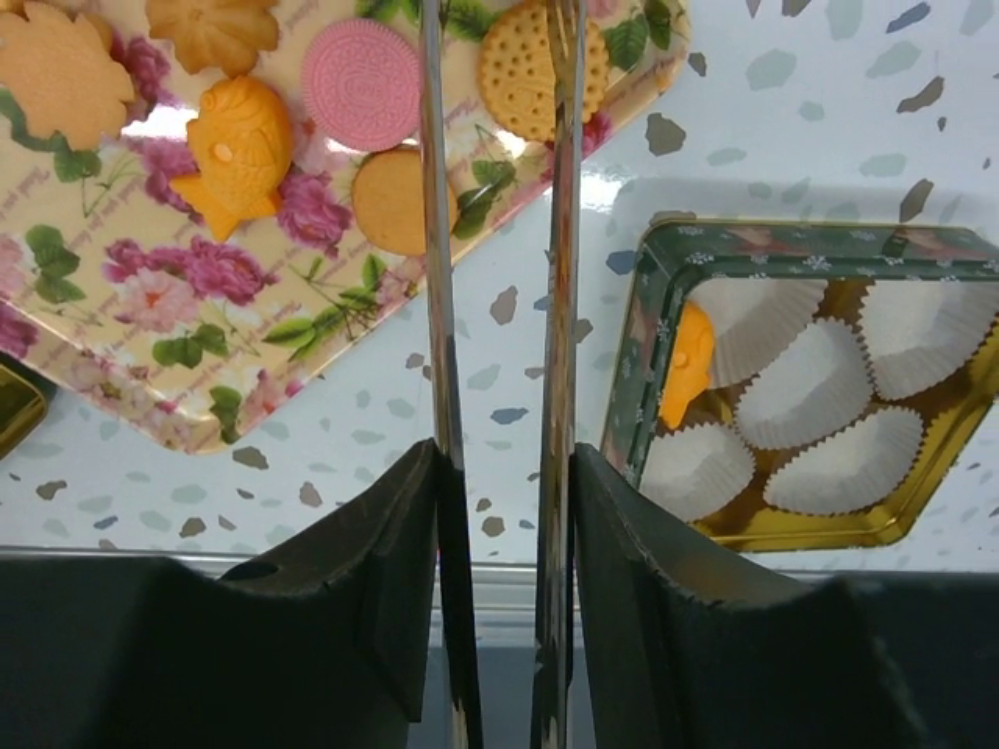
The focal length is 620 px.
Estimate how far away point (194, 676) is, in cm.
3.9
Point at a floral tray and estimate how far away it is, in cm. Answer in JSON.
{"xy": [189, 334], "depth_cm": 27.8}
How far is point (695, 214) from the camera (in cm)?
27.3
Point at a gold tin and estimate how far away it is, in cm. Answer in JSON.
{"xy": [681, 253], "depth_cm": 24.7}
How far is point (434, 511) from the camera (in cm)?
13.0
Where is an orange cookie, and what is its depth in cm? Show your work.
Position in the image: (386, 191)
Endpoints: (385, 151), (391, 252)
Size in pixels = √((391 - 385)² + (252 - 151)²) = 101 px
Actual size ≈ 4.0 cm
Depth = focal length × actual size / size in pixels = 620 × 4.0 / 101 = 24.6 cm
